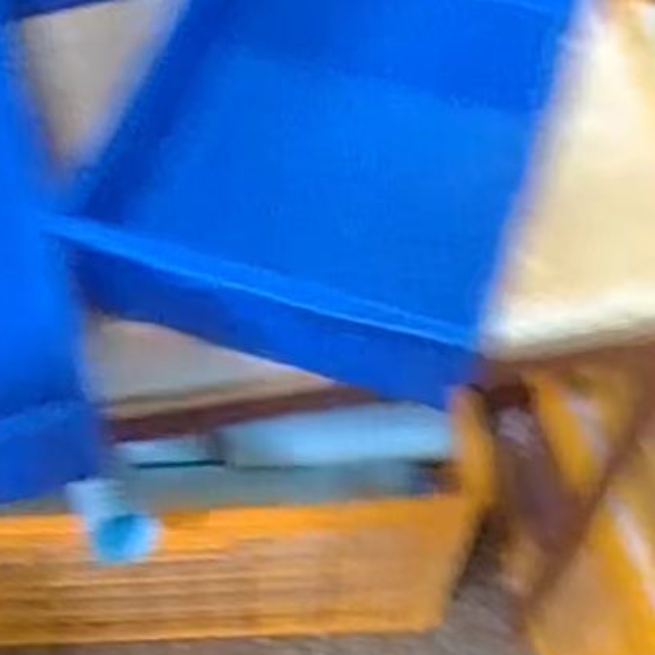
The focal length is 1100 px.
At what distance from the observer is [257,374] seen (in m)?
0.72

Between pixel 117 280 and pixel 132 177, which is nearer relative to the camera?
pixel 117 280

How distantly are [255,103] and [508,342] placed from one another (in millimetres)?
268

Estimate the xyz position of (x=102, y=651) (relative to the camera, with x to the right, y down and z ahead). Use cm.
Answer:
(-28.8, 41.2, 135.3)

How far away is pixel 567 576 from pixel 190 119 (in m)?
0.67

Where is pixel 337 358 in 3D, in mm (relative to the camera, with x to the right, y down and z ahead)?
(6, 20, 696)

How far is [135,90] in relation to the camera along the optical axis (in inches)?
33.46

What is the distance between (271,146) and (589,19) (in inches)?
11.44

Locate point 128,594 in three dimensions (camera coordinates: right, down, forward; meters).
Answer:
(-0.229, 0.306, 1.228)

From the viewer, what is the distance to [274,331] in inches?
26.97

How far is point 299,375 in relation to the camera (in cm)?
71.7

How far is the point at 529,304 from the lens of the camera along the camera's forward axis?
0.75 m

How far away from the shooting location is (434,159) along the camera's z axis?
0.81 metres

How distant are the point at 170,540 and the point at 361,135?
0.48 m

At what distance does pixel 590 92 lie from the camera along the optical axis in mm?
866

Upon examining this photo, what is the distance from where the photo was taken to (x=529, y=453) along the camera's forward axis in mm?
1234

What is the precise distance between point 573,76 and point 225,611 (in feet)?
2.52

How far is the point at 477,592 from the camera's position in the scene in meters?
1.41

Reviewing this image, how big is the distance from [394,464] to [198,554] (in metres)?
0.23
